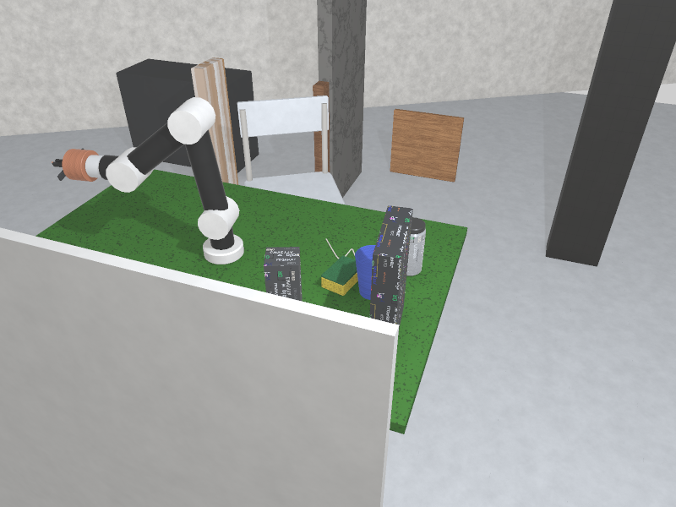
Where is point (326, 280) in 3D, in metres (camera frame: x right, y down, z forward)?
(-0.029, 0.069, 1.364)

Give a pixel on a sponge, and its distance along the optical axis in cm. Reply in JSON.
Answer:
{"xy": [340, 275], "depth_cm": 136.3}

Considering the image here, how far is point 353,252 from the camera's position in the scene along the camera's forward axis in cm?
151.1

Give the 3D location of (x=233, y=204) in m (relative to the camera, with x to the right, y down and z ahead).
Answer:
(-0.280, -0.133, 1.449)

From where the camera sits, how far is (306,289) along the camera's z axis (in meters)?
1.381

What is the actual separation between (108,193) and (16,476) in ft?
2.879

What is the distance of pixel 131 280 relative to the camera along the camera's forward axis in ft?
2.405

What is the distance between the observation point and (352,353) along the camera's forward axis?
25.96 inches

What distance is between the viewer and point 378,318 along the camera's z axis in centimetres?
111.5

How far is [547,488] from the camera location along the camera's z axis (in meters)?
1.828

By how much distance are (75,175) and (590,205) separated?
232.5cm

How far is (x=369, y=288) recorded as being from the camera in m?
1.321

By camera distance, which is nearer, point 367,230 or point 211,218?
point 211,218

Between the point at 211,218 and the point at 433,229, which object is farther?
the point at 433,229

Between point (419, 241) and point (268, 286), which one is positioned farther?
point (419, 241)

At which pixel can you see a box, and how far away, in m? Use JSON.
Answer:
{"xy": [390, 265], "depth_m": 1.031}

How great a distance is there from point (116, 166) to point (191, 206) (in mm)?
406

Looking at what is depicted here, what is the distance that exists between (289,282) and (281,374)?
0.445m

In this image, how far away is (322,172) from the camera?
2.731 m
